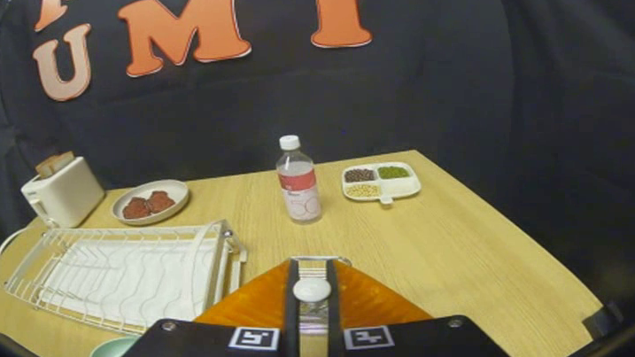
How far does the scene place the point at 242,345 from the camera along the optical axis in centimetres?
6.7

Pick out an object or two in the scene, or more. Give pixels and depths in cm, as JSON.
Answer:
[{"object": "light wood-grain table", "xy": [481, 252], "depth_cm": 38.3}, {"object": "toaster", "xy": [64, 190], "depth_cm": 47.4}, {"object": "sectioned tray", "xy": [381, 182], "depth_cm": 59.9}, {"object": "bottle", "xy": [298, 180], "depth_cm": 46.0}]

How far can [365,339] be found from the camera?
0.070 meters

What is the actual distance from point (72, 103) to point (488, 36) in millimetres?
1302

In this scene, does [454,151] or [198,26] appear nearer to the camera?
[198,26]

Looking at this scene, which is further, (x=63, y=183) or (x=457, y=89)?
(x=457, y=89)

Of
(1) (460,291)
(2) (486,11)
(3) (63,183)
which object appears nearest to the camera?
(1) (460,291)

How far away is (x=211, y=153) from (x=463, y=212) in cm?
65.8

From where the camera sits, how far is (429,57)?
2.292 feet

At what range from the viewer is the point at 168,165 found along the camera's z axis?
0.783m

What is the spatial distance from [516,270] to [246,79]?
2.436ft

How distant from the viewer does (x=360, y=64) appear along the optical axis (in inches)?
27.69

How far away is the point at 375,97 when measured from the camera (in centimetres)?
75.5

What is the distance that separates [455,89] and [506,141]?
1.006ft

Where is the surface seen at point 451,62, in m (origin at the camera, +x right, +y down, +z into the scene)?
(0.386, -0.372, 0.703)

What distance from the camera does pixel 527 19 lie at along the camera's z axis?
0.547 metres

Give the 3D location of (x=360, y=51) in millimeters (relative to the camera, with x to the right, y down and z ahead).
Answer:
(117, -377, 686)

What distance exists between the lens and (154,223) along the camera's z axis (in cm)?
52.8
